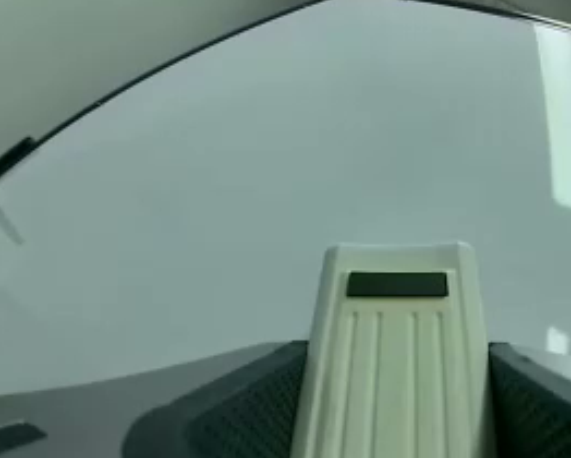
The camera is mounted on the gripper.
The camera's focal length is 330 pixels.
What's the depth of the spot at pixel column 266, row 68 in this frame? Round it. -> 13 in.
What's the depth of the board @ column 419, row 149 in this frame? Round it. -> 7 in.
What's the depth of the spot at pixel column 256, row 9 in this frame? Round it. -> 69 in.
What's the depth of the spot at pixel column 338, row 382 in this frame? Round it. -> 4 in.
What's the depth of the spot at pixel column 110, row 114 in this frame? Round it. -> 16 in.
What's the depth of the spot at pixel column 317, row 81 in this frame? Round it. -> 11 in.
